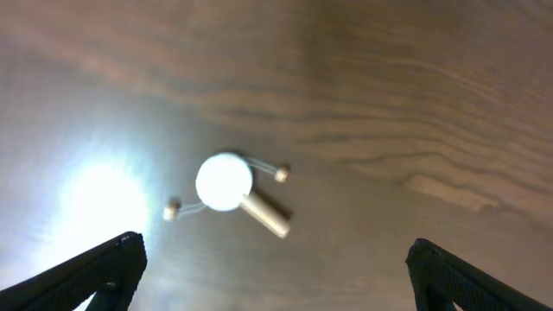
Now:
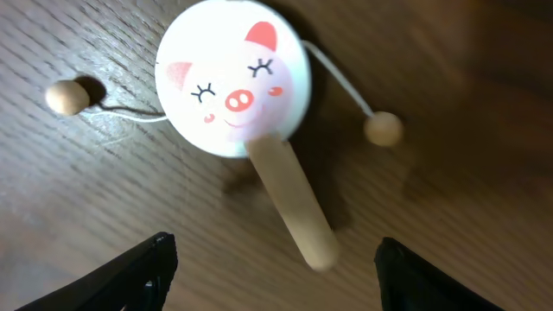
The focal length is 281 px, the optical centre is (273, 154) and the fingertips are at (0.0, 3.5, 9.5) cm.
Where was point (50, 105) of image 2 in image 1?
[165, 218]
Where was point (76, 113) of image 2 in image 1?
[174, 217]
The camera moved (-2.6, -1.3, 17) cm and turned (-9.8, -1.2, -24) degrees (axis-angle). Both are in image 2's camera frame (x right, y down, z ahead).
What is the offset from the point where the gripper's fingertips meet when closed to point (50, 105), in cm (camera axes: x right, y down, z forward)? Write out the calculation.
In image 1: (165, 218)
Lens distortion: small
With the camera's turn undone = (165, 218) rotated by (9.8, 1.2, 24) degrees = (166, 123)
Disparity in x = 166 − 50 = 116 px
Pixels from centre = 166 − 273 = -107 px
Depth = (focal length × move right − pixels from centre × move ahead) ÷ disparity = (281 × (-2.6) − (-107) × 17) ÷ 116 = (-730.6 − (-1819)) ÷ 116 = 1088.4 ÷ 116 = 9.4 cm
Right of the camera = (x − centre x) × depth ÷ focal length = (50 − 273) × 9.4 ÷ 281 = -7.5 cm
Down from the camera = (y − centre y) × depth ÷ focal length = (105 − 154) × 9.4 ÷ 281 = -1.6 cm
Offset = (right, down, depth) − fingertips = (-7.5, -1.6, 9.4) − (0.0, 3.5, 9.5) = (-7.5, -5.1, -0.1) cm
Is that point where the fingertips would close? no
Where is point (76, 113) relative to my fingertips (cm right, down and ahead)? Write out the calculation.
In image 1: (174, 217)
Lens distortion: small
With the camera's turn undone = (174, 217) rotated by (9.8, 1.2, 24) degrees = (175, 126)
Disparity in x = 175 − 76 = 99 px
Pixels from centre = 175 − 273 = -98 px
Depth = (focal length × move right − pixels from centre × move ahead) ÷ disparity = (281 × (-2.6) − (-98) × 17) ÷ 99 = (-730.6 − (-1666)) ÷ 99 = 935.4 ÷ 99 = 9.4 cm
Right of the camera = (x − centre x) × depth ÷ focal length = (76 − 273) × 9.4 ÷ 281 = -6.6 cm
Down from the camera = (y − centre y) × depth ÷ focal length = (113 − 154) × 9.4 ÷ 281 = -1.4 cm
Offset = (right, down, depth) − fingertips = (-6.6, -1.4, 9.4) − (0.0, 3.5, 9.5) = (-6.6, -4.9, -0.1) cm
Is that point where the fingertips would close? no
